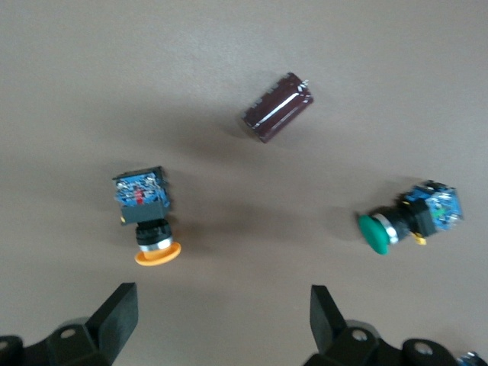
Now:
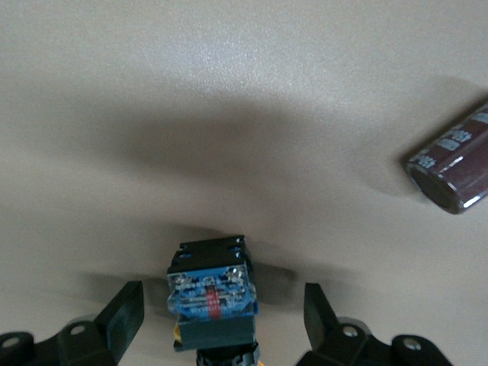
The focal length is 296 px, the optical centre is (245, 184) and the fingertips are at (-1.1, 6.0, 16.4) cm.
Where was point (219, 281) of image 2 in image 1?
[139, 183]
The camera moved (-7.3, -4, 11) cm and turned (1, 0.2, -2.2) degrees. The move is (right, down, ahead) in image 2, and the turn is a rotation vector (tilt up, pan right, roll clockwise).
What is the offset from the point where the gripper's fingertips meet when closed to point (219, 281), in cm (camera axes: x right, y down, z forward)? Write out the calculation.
Same point in image 1: (139, 183)
Lens distortion: small
Corrected for the turn = (139, 183) rotated by (-1, -0.2, 2.2) degrees = (138, 184)
Disparity in y = 184 - 281 = -97 px
Pixels from centre = 184 - 184 = 0 px
Depth = (focal length × move down - pixels from centre × move ahead) / disparity = (296 × (-4) - 0 × 11) / (-97) = (-1184 - 0) / (-97) = -1184 / (-97) = 12.2 cm
Right of the camera = (x - centre x) × depth / focal length = (219 - 245) × 12.2 / 296 = -1.1 cm
Down from the camera = (y - centre y) × depth / focal length = (281 - 184) × 12.2 / 296 = 4.0 cm
Offset = (right, down, depth) - fingertips = (-1.1, 4.0, 12.2) - (-1.1, 6.0, 16.4) = (0.0, -2.0, -4.2) cm
Between the fingers? no
